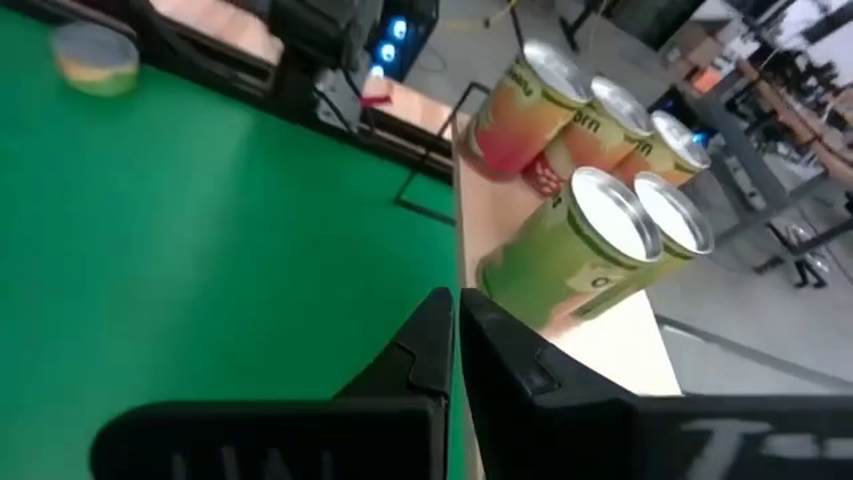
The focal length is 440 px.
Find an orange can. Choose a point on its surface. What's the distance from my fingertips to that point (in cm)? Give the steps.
Where the fingertips would meet: pixel (466, 313), depth: about 10.9 cm
Orange can: pixel (540, 92), depth: about 32.1 cm
Forward = object depth - fingertip depth = 32.1 - 10.9 = 21.2 cm
Right of the fingertips: about 7.5 cm
Down from the fingertips: about -12.7 cm
Straight-line distance = sqrt(forward^2 + right^2 + down^2) = sqrt(21.2^2 + 7.5^2 + (-12.7)^2) = 25.8 cm
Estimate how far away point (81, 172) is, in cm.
36.8
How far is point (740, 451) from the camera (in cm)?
3.5
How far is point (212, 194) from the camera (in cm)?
41.7
